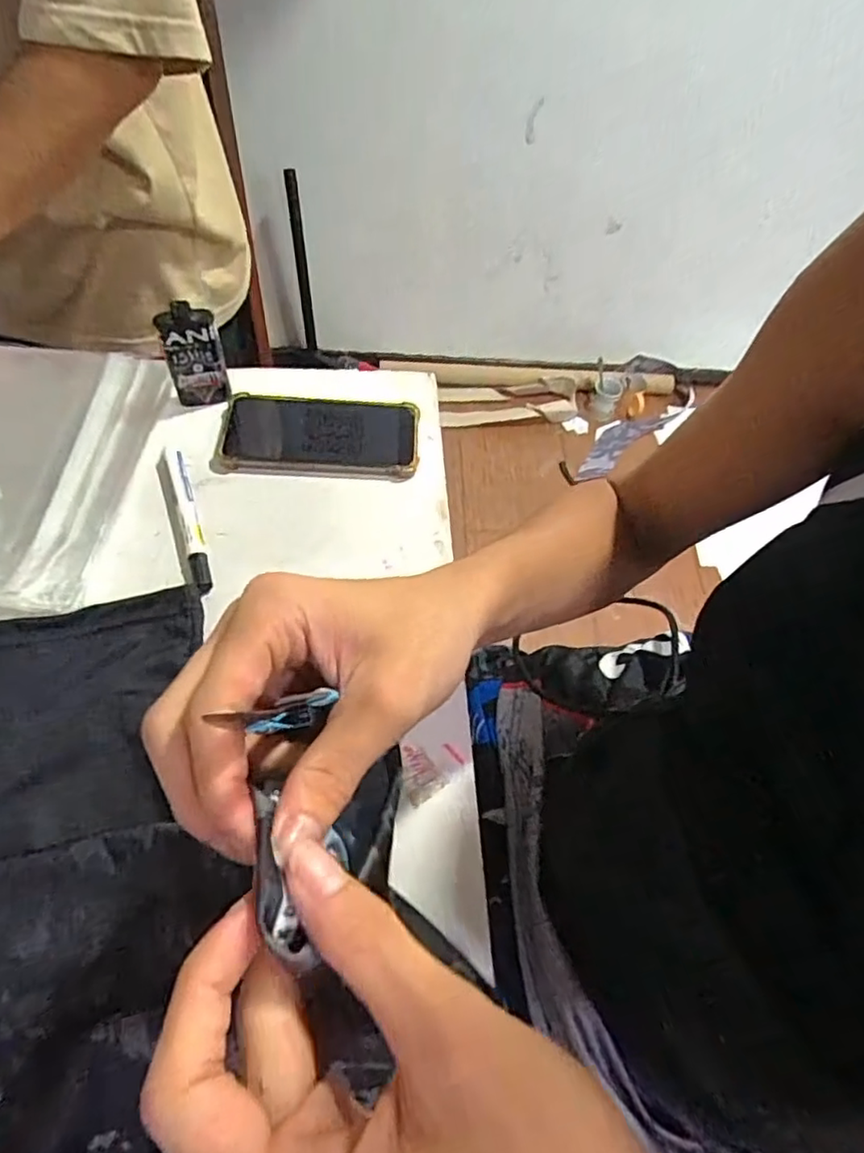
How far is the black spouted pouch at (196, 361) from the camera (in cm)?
53.4
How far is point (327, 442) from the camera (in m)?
0.54
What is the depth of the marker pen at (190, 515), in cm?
49.5
